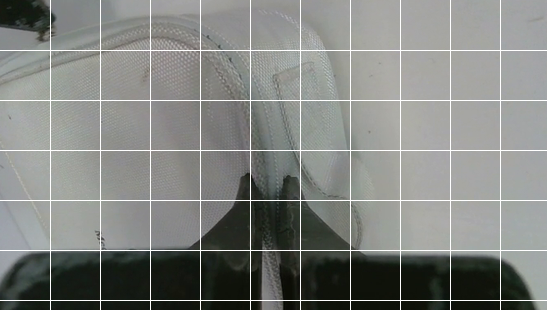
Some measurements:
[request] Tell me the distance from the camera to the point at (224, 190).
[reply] roughly 159 millimeters
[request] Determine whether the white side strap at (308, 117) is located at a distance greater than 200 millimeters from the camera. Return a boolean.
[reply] false
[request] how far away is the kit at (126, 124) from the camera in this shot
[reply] roughly 168 millimeters
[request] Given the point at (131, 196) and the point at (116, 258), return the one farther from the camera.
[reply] the point at (131, 196)
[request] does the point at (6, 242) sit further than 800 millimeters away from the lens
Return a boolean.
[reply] false
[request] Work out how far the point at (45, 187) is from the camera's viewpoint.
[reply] roughly 224 millimeters
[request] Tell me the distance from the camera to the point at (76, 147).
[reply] roughly 194 millimeters
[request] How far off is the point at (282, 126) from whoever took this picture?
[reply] roughly 142 millimeters
